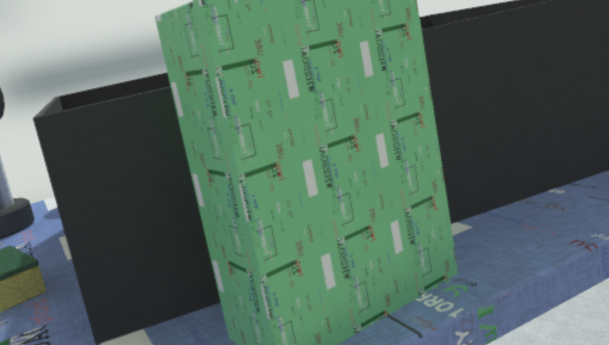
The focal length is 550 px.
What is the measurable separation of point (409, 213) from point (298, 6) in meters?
0.156

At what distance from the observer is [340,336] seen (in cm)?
34.9

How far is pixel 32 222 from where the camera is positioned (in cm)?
77.1

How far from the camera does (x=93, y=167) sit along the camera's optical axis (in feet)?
1.234

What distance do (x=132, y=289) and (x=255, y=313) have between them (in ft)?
0.396

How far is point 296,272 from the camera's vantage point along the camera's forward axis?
32.5 cm

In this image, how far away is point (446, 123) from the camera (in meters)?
0.484

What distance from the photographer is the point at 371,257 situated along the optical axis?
35.9 centimetres

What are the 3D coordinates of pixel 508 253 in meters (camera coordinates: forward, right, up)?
(0.430, 0.149, -0.059)

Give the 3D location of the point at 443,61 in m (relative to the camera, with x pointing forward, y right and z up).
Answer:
(0.473, 0.116, 0.093)

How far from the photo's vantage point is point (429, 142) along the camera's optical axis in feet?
1.255

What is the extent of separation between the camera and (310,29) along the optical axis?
1.032 feet

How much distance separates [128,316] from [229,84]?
0.213 metres

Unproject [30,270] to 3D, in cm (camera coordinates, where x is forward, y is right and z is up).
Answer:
(49.7, -25.4, -9.1)

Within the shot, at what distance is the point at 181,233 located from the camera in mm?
409
